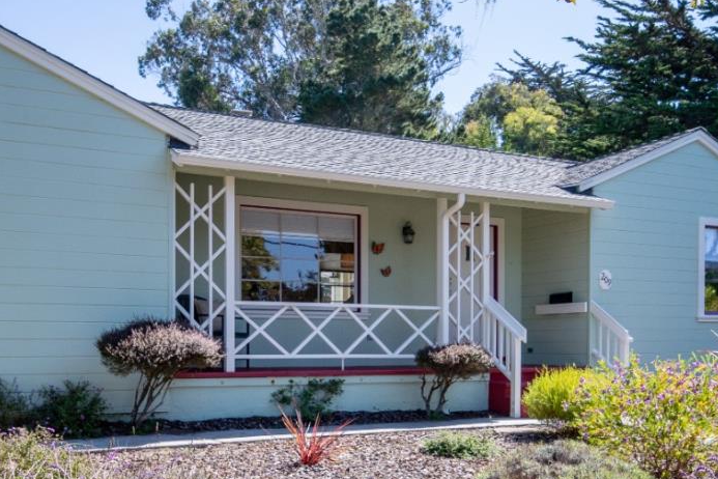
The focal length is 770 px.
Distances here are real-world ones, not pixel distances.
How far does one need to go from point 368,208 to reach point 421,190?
1427 millimetres

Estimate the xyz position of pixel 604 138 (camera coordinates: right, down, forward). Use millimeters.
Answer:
(6613, -2736, 22024)

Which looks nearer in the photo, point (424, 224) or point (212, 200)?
point (212, 200)

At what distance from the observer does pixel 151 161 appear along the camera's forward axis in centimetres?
843

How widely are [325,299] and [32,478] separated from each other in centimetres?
720

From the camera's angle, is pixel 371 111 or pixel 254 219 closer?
pixel 254 219

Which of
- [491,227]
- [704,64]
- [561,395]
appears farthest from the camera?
[704,64]

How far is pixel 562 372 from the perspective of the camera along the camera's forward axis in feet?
27.3

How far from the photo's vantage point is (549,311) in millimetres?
12140

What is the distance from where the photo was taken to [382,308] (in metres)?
10.3

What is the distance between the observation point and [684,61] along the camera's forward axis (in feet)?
70.5

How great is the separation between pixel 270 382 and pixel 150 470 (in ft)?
13.5

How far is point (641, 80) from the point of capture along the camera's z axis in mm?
21879

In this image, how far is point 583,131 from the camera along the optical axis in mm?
22279

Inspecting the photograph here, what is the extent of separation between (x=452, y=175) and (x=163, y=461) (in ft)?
21.6

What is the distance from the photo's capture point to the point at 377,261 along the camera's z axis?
1134 centimetres

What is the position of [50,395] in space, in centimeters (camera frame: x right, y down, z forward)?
(-317, 160, 758)

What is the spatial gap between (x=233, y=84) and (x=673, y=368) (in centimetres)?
2648

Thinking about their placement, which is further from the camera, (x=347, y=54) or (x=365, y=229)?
(x=347, y=54)

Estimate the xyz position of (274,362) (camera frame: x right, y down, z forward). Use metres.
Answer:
(-1.19, 1.69, 10.48)

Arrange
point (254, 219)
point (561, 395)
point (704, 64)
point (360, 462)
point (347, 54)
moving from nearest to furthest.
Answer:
point (360, 462)
point (561, 395)
point (254, 219)
point (704, 64)
point (347, 54)

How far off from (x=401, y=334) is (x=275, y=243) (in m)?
2.31

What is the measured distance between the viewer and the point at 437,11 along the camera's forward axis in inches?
1234
